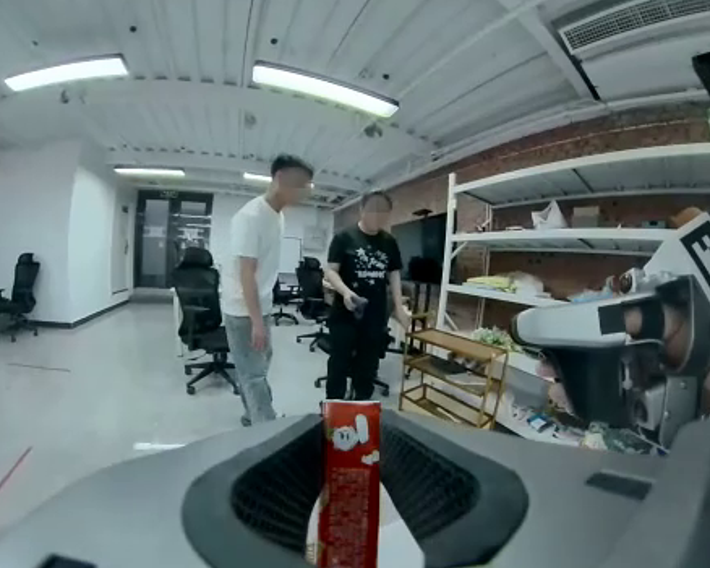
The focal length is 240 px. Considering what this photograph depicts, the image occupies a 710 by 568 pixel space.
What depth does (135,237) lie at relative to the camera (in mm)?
4104

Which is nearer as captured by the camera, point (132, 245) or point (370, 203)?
point (370, 203)

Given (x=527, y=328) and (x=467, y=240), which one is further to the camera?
(x=467, y=240)

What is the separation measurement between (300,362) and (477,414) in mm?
1793

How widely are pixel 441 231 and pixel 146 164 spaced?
4442 mm

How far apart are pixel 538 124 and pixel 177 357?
13.564ft

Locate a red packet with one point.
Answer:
[349, 536]

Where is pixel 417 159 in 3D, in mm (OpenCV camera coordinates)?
(884, -1751, 3208)

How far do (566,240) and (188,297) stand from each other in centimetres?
284.6

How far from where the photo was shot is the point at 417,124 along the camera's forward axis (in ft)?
8.430

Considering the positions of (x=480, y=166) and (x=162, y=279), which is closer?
(x=480, y=166)

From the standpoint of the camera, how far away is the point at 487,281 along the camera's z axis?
1755 mm

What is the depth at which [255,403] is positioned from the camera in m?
1.235

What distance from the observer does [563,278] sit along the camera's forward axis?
163.4 cm

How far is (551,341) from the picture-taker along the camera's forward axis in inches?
5.30

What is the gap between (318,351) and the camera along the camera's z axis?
2948 mm

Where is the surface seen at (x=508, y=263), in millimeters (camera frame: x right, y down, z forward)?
(1431, -195, 2088)

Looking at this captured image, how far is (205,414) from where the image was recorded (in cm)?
140.9
